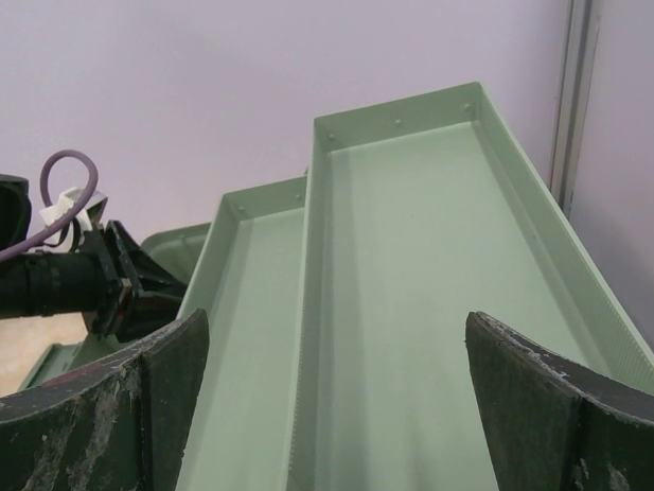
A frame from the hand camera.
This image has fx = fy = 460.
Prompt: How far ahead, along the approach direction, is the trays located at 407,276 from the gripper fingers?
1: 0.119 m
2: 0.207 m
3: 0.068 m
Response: 1: 0.119 m

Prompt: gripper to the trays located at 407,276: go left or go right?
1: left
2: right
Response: 2: right

